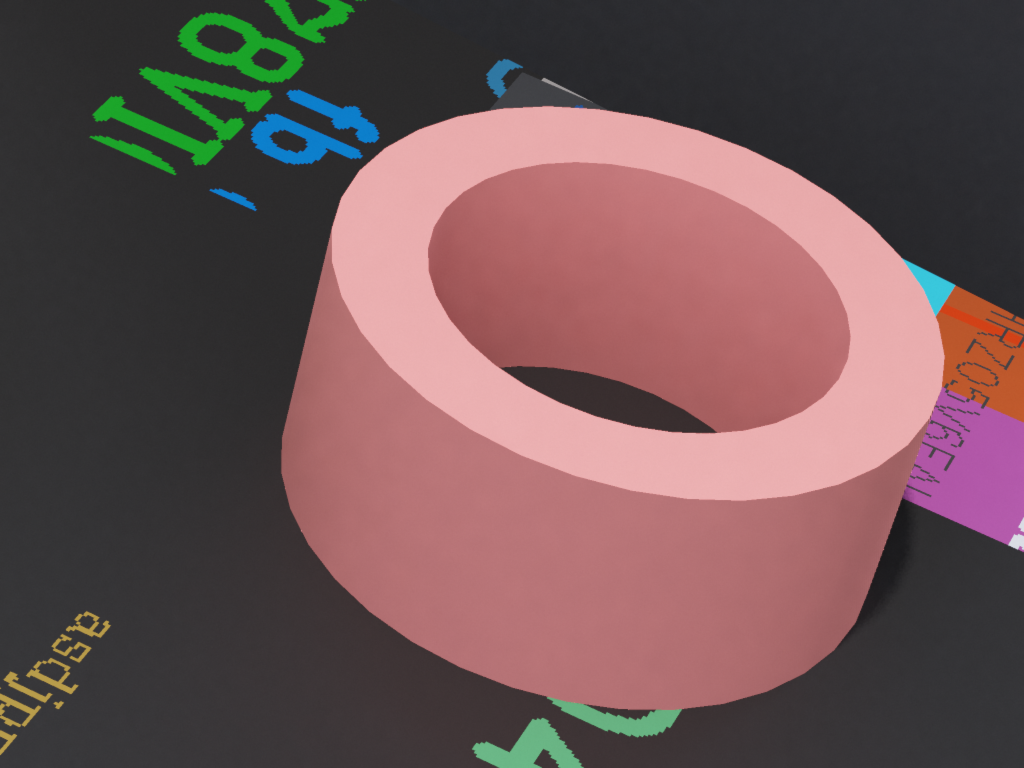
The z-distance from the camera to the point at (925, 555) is 76.0 cm.
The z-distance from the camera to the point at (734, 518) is 68.4 cm.
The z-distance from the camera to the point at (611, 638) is 69.8 cm.
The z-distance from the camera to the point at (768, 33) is 82.4 cm.
